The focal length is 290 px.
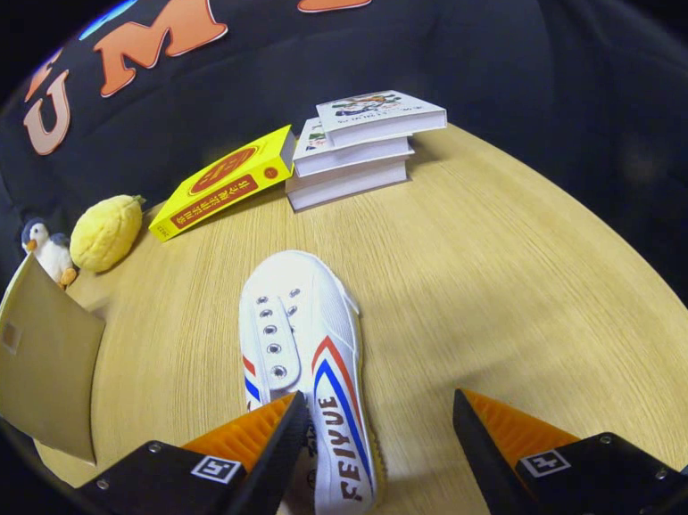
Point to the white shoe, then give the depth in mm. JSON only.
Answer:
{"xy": [309, 366], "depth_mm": 156}

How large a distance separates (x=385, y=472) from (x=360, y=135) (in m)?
0.385

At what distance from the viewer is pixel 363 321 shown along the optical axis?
0.700 ft

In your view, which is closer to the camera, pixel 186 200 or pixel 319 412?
pixel 319 412

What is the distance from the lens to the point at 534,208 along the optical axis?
269 millimetres

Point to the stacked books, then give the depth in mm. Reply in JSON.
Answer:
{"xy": [362, 148], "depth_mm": 352}

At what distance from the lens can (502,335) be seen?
168 millimetres

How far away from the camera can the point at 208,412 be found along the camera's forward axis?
181 mm

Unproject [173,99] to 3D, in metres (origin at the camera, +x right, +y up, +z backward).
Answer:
(-0.415, 0.436, -0.504)

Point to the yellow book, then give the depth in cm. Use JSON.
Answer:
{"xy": [224, 183], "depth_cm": 38.2}

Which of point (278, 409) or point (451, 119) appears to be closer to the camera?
point (278, 409)

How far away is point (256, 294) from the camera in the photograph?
0.729ft

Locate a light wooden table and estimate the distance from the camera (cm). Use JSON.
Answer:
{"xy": [509, 285], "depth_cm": 20.0}

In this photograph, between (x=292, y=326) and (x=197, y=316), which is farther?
(x=197, y=316)

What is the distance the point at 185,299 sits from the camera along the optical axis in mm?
304

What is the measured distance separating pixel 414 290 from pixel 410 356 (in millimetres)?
66

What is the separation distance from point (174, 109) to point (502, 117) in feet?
2.650

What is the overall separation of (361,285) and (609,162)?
993 millimetres

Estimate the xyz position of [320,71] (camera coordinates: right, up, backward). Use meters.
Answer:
(-0.066, 0.477, -0.526)

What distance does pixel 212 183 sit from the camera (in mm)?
402

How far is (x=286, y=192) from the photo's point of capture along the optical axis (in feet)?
1.207
